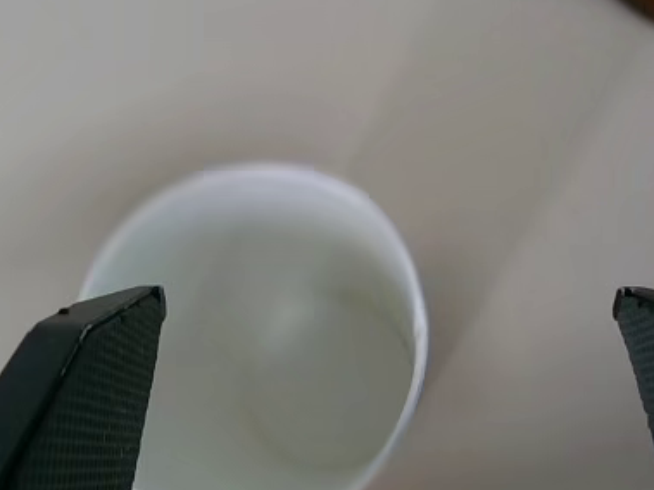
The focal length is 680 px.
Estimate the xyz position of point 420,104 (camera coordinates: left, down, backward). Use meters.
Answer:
(-0.032, -0.048, -0.236)

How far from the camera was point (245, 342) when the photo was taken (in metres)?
0.218

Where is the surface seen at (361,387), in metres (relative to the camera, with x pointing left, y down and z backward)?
(-0.010, 0.044, -0.208)

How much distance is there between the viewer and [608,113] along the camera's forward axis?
0.224 metres

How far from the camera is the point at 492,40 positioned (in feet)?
0.779

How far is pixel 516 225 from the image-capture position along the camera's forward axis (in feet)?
0.717

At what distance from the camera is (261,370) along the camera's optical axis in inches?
8.52

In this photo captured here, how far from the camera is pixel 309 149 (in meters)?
0.239

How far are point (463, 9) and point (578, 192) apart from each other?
78mm

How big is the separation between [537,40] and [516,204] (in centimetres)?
6.0

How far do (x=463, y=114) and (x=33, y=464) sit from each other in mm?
197

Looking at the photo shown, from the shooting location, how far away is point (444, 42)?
0.789 feet

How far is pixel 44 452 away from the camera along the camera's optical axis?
2.48 inches

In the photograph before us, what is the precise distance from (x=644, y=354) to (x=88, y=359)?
0.246ft

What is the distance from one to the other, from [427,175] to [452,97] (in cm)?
3.0

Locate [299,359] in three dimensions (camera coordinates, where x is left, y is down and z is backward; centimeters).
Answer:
(0.9, 3.6, -21.5)

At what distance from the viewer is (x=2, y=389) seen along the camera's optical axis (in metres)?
0.067
